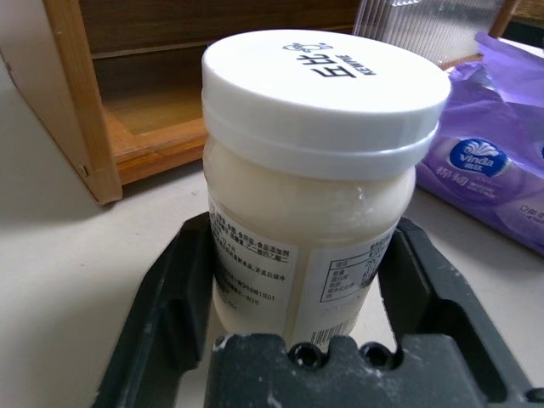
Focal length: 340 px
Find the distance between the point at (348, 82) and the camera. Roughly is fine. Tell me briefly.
Estimated at 66 mm.

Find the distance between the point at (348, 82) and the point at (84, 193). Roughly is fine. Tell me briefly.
153 mm or so.

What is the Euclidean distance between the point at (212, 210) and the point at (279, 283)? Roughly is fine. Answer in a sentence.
They're about 24 mm apart.

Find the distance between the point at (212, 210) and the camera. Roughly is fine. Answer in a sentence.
It's roughly 83 mm from the lens.

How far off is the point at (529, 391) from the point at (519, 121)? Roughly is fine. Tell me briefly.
About 148 mm apart.

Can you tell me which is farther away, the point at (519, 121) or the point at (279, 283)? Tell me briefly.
The point at (519, 121), by depth.

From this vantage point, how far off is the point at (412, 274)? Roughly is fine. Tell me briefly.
Depth: 78 mm.

